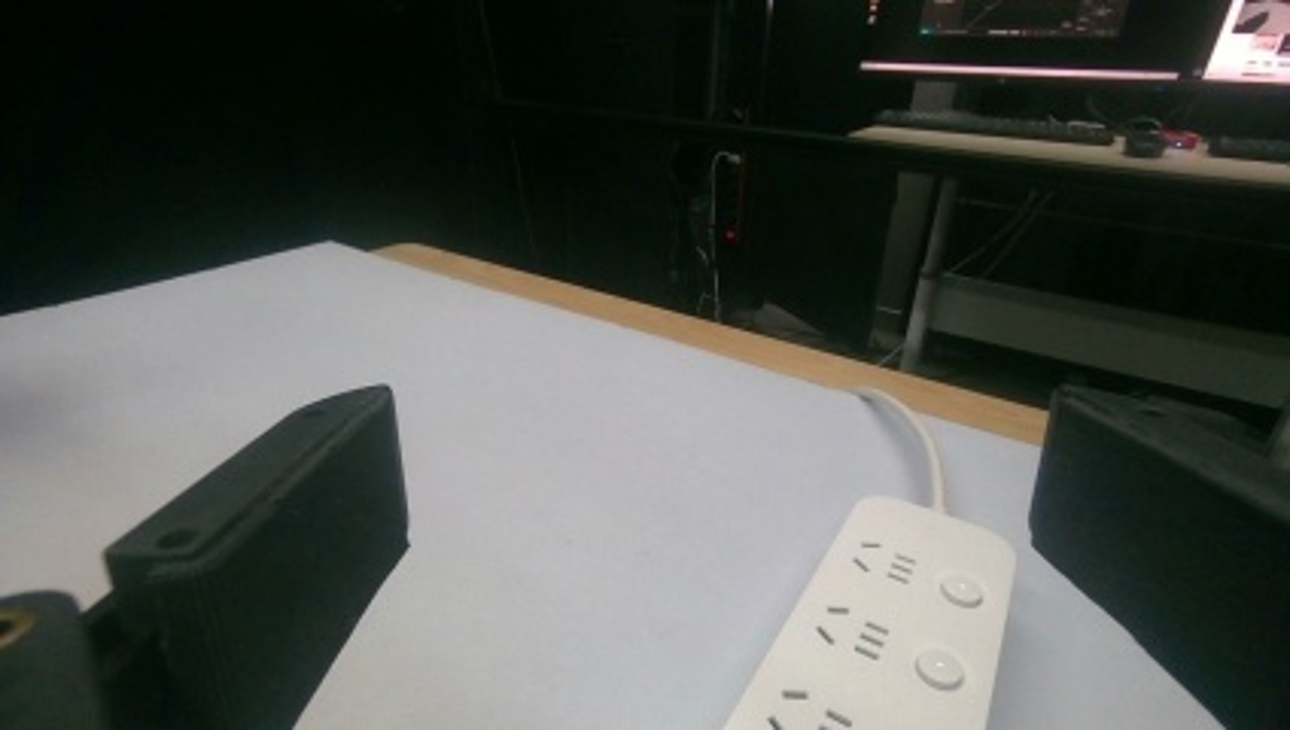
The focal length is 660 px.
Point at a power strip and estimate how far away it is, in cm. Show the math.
Location: (880, 661)
Opposite edges: (796, 611), (999, 649)
Size in the image = √((999 - 796)² + (649 - 611)²) = 207 px
Real size ≈ 6.9 cm
Distance from the camera = focal length × real size / size in the image = 660 × 6.9 / 207 = 22.0 cm
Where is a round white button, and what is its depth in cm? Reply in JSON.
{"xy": [938, 667], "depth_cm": 21.4}
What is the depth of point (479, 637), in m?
0.26
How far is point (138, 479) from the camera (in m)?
0.34
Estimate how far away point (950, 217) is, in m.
1.61
